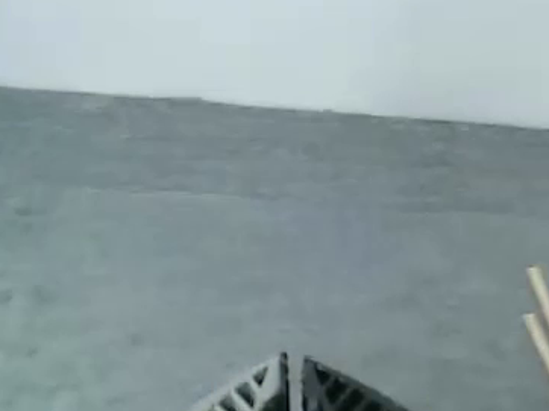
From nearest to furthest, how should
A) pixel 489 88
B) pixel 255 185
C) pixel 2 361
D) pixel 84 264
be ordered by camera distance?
pixel 2 361 → pixel 84 264 → pixel 255 185 → pixel 489 88

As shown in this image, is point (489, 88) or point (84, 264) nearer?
point (84, 264)

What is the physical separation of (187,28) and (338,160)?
144 millimetres

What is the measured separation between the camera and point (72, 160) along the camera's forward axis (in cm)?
50.0

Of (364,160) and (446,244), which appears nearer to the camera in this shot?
(446,244)

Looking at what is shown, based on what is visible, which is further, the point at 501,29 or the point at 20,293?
the point at 501,29

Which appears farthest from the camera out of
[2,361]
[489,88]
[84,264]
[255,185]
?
[489,88]

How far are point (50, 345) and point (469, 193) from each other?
294mm

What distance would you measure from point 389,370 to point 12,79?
36.6cm

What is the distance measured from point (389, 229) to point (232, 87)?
0.177 metres

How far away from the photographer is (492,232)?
18.17 inches

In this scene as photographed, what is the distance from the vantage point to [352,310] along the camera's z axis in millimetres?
418

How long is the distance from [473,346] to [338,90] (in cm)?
23.6

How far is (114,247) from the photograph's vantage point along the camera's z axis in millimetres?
448

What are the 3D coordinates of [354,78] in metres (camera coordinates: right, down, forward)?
(0.062, -0.098, 0.534)

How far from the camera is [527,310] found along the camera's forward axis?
1.377 ft

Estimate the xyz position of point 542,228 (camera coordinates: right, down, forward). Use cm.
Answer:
(18.7, 1.5, 46.5)

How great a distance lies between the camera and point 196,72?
54.1 cm

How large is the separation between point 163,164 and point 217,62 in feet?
0.307

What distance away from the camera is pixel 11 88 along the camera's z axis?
0.551 meters

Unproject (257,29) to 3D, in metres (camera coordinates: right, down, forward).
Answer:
(-0.012, -0.126, 0.512)

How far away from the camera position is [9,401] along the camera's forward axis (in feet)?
1.236

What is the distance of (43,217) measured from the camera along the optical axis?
46.5 centimetres
